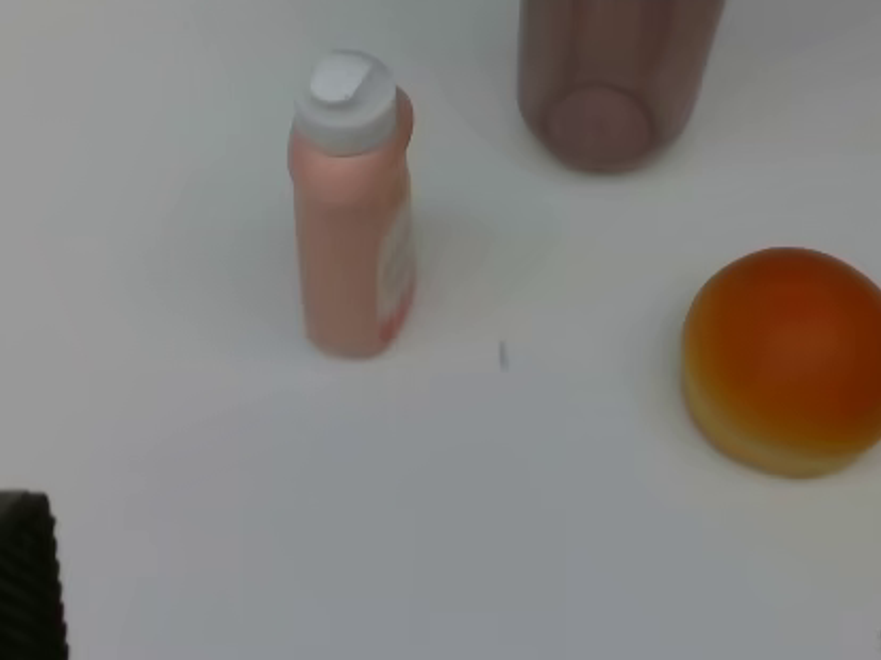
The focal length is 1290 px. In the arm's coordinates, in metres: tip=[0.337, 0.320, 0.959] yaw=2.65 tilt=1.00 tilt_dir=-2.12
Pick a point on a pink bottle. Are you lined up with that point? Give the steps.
Pink bottle: pixel (354, 213)
Spot straight below the gripper: below the picture
Offset right in the picture ≈ -0.011 m
Offset up in the picture ≈ 0.153 m
Picture right, in the arm's axes = (cos(yaw), sin(yaw)) = (cos(2.65), sin(2.65)) = (-0.882, 0.472)
Picture up, in the arm's axes = (-sin(yaw), cos(yaw)) = (-0.472, -0.882)
Move = offset right × picture right + offset up × picture up = -0.011 × (-0.882, 0.472) + 0.153 × (-0.472, -0.882) = (-0.063, -0.140) m
Goal = tip + move = (0.337, 0.320) + (-0.063, -0.140) = (0.274, 0.180) m
Length of the move = √((-0.063)² + (-0.140)²) = 0.154 m
Lined up (within 0.02 m)? 0.154 ≥ 0.02, so no
